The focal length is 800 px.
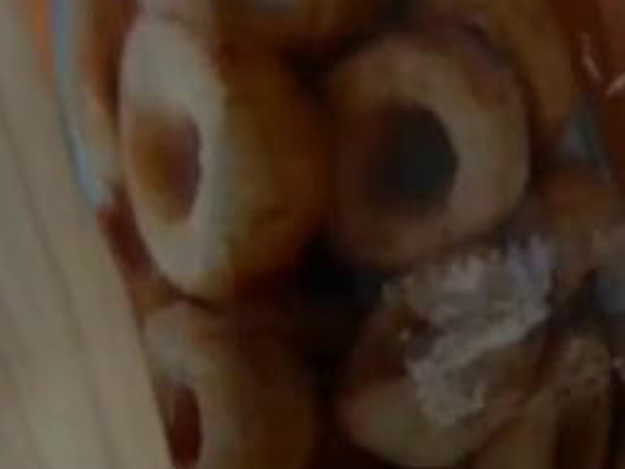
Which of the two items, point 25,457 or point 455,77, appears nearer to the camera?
point 455,77

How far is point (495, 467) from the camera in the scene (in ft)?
0.20

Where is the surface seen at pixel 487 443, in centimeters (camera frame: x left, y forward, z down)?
(-1.3, 5.9, 1.6)

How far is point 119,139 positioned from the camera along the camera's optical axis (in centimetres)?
6.6

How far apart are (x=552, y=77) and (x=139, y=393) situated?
0.36 meters

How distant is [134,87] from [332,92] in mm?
15

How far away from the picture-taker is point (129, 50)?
0.07m

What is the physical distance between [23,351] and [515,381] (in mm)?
388

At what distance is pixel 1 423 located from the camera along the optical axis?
42.0 cm

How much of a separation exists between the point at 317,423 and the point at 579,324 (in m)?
0.02

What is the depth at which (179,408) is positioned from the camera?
2.46 inches

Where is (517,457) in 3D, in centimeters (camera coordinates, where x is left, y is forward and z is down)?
(-1.6, 5.9, 1.7)

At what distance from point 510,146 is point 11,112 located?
376 mm

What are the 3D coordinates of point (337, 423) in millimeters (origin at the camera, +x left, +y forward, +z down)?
(-2, 59, 14)

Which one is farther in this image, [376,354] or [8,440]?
[8,440]

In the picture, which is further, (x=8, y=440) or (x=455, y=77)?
(x=8, y=440)

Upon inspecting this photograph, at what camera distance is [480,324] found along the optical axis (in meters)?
0.06

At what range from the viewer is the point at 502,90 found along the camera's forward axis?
6.0 cm

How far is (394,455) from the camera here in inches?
2.33

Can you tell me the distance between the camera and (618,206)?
61 mm
